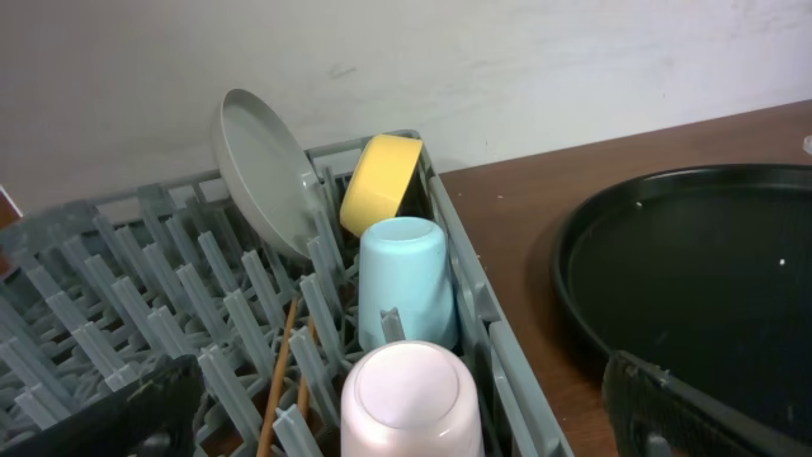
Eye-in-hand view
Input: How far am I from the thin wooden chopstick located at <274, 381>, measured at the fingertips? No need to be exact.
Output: about 24 cm
